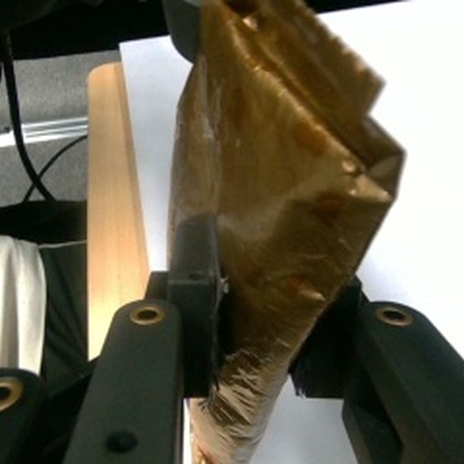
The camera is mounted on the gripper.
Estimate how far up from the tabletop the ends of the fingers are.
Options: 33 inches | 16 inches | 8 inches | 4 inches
8 inches
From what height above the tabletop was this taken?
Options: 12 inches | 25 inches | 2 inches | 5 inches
12 inches
